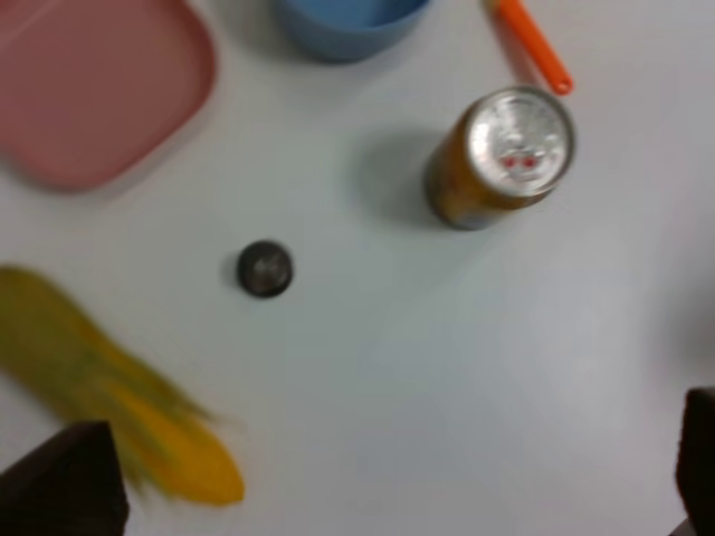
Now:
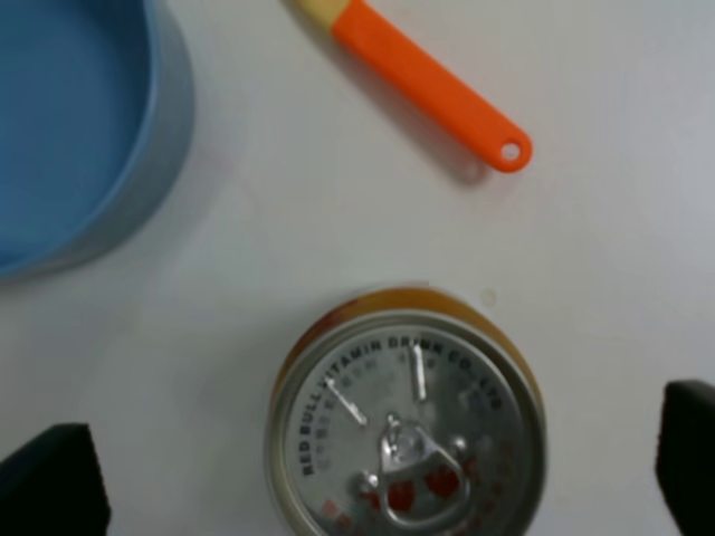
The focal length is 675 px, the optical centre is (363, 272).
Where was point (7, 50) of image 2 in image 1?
out of view
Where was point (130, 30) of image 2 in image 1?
out of view
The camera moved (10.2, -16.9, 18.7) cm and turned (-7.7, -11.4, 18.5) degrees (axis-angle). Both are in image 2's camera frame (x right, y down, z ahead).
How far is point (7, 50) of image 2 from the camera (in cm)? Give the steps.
In image 1: out of view, so can't triangulate
Depth ≈ 20.0 cm
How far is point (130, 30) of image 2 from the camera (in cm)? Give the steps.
In image 1: out of view, so can't triangulate
Depth ≈ 19.6 cm
